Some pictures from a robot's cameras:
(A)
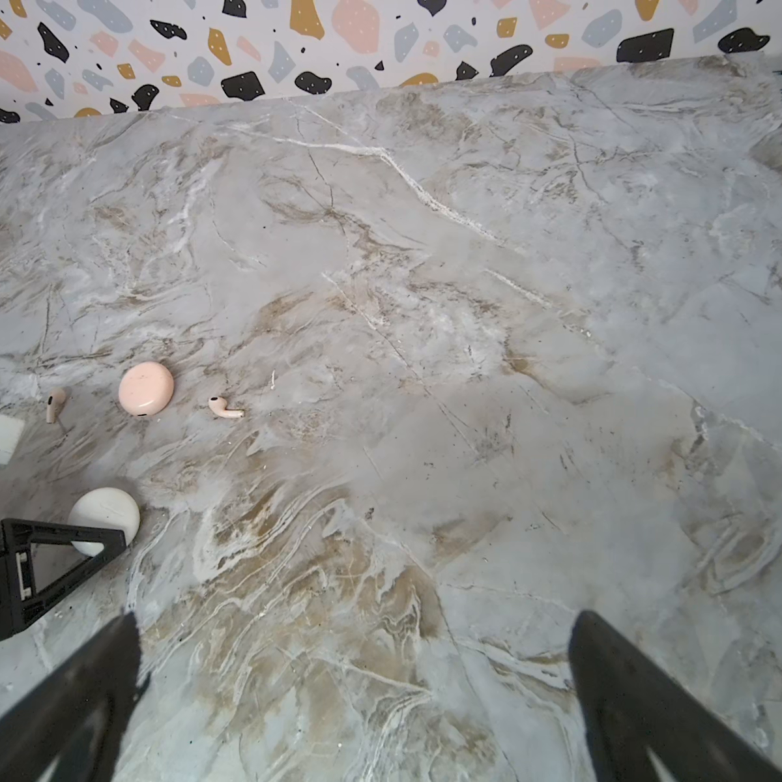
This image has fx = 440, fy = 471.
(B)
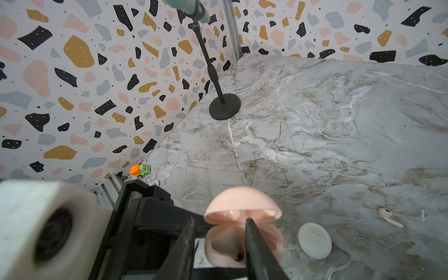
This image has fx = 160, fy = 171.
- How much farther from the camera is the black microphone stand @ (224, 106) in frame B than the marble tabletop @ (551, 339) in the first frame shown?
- 16.7 centimeters
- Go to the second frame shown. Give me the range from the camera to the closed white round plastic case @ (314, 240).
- 26.4 centimeters
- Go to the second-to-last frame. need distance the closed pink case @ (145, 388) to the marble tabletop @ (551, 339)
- 36.1 centimeters
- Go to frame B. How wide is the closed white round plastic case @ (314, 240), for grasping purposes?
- 5.0 centimeters
